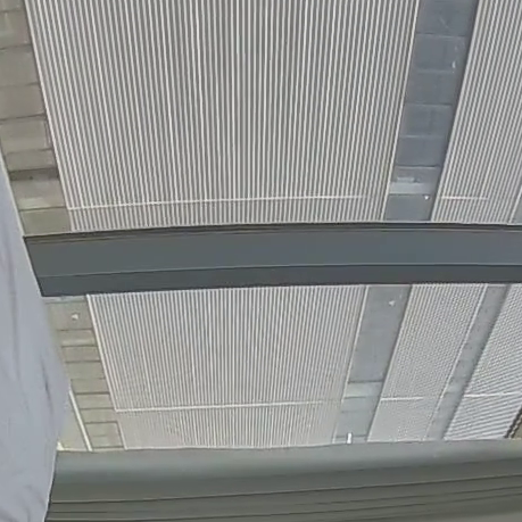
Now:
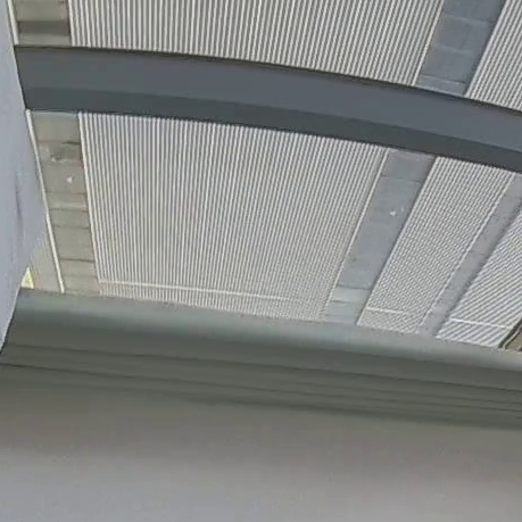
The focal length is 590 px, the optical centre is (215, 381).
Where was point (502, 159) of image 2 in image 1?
[473, 273]
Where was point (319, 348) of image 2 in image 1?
[336, 468]
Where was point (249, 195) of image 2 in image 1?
[251, 341]
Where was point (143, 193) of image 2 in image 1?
[156, 353]
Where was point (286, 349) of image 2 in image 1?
[306, 473]
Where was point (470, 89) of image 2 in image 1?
[434, 215]
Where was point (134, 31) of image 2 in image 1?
[129, 214]
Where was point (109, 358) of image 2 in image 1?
[142, 503]
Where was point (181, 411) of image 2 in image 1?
out of view
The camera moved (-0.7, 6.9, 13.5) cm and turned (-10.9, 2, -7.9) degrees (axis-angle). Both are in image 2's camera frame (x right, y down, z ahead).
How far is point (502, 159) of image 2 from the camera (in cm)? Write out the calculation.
Same point in image 1: (473, 273)
Lens distortion: too large to triangulate
Depth: about 126.4 cm
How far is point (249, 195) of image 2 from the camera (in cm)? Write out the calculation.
Same point in image 1: (251, 341)
Lens distortion: too large to triangulate
Depth: about 148.5 cm
